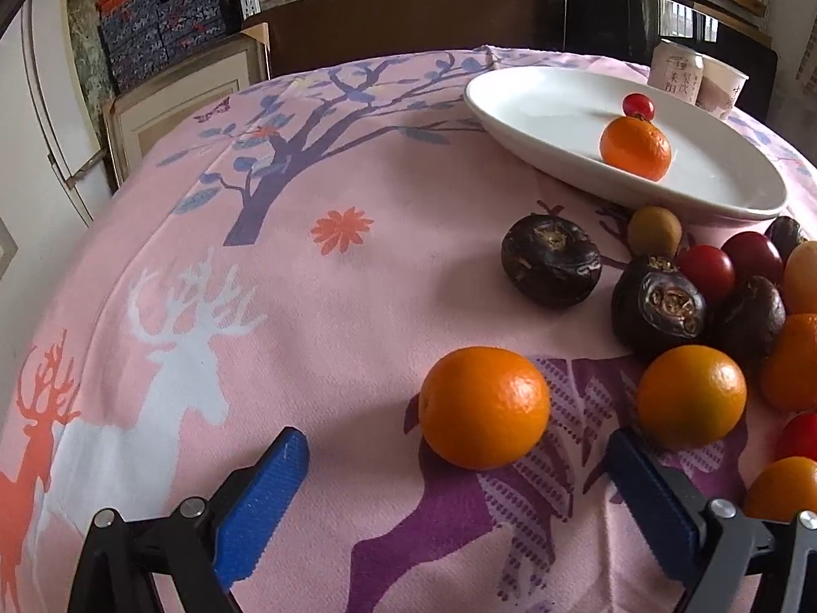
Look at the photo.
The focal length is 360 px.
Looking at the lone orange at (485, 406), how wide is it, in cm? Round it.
4cm
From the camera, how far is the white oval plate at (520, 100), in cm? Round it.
25cm
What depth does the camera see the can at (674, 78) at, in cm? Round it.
28cm
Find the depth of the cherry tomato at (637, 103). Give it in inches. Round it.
10in
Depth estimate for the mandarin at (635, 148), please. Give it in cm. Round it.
17cm
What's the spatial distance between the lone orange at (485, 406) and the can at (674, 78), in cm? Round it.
43cm
